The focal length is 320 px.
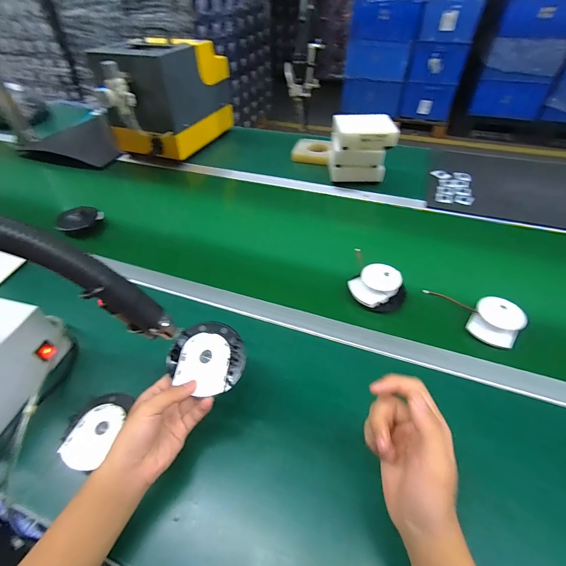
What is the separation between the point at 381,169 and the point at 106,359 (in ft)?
2.514

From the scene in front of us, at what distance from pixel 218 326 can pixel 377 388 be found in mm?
220

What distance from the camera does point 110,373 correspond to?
0.539 m

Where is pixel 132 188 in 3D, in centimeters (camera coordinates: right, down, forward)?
(-54.0, -33.8, 112.4)

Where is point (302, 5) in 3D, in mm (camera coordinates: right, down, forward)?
(50, -738, 836)

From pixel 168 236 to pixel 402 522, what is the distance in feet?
4.051

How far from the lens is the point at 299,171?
1.011 metres

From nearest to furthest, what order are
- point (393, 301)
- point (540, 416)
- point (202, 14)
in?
point (540, 416)
point (393, 301)
point (202, 14)

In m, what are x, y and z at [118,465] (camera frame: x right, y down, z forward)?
(-0.167, 0.186, 0.324)

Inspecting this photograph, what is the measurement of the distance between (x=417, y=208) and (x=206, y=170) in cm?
58.5

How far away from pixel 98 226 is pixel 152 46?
1.869 feet

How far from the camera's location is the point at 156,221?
4.146 ft

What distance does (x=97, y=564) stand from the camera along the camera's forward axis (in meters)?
0.317

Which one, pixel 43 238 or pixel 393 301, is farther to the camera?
pixel 393 301

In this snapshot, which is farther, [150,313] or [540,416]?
[540,416]

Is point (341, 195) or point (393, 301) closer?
point (393, 301)

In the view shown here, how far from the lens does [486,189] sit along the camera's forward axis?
96.6 cm

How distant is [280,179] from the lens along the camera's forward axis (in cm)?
91.1

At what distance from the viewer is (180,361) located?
40.2cm

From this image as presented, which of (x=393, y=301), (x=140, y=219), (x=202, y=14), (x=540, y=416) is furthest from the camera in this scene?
(x=202, y=14)

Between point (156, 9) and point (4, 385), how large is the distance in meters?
2.327

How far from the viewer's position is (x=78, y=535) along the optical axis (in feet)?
1.005

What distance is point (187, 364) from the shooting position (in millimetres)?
403
